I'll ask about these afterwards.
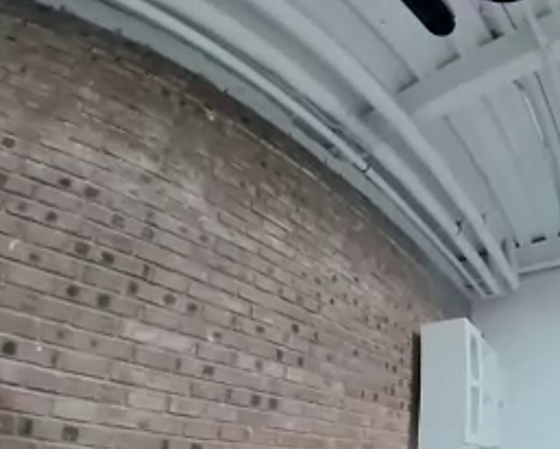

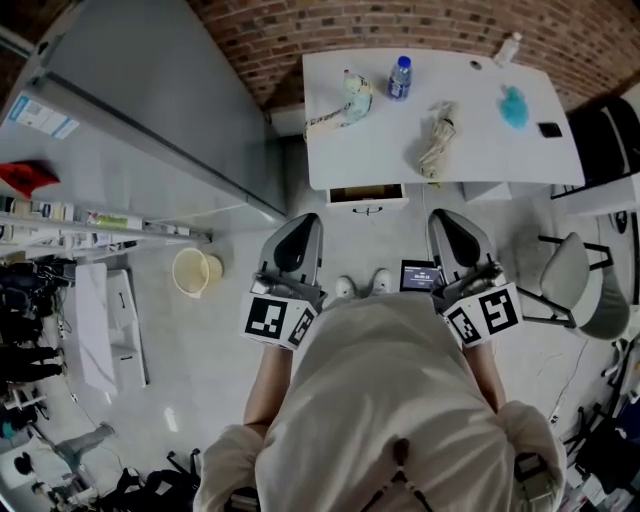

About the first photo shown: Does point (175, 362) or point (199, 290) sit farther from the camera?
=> point (199, 290)
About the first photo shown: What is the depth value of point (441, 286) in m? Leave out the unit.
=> 2.50
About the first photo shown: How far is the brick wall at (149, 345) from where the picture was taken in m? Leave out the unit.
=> 0.80
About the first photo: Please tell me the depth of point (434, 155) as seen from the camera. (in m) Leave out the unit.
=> 1.70
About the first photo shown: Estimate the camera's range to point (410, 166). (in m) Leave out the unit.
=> 1.89
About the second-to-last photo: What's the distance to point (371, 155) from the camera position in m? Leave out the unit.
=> 1.79
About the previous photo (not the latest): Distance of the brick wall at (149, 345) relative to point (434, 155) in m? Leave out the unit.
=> 1.59
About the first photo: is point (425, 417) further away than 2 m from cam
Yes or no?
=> No
